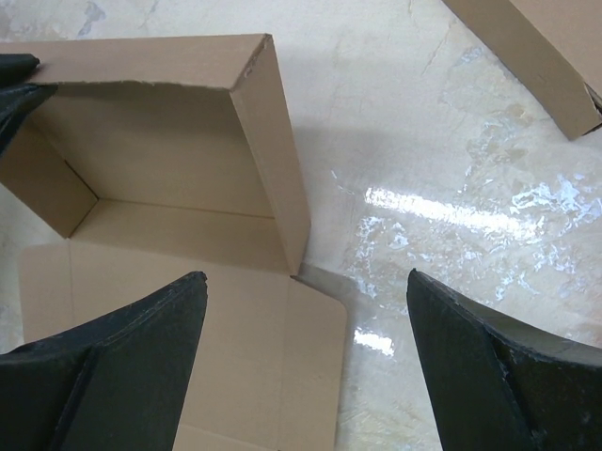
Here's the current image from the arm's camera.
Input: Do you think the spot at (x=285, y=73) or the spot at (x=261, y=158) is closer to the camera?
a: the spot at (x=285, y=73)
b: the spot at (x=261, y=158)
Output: b
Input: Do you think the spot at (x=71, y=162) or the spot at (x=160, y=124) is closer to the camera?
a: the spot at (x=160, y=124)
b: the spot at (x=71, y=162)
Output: a
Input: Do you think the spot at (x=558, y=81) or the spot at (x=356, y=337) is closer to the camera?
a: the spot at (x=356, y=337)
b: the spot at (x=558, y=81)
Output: b
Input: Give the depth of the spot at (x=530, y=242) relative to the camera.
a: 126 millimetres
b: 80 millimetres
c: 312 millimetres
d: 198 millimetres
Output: c
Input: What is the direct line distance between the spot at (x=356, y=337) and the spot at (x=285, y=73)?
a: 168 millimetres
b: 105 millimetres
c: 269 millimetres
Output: c
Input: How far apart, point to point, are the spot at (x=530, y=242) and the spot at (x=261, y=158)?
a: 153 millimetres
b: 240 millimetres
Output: b
